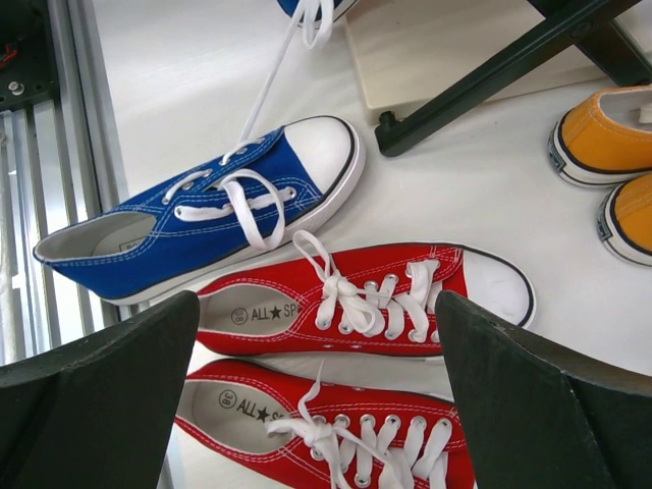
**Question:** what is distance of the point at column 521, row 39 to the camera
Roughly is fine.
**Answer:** 25 cm.

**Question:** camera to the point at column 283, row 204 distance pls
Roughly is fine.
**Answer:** 30 cm.

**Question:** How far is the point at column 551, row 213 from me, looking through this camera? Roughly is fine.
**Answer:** 33 cm.

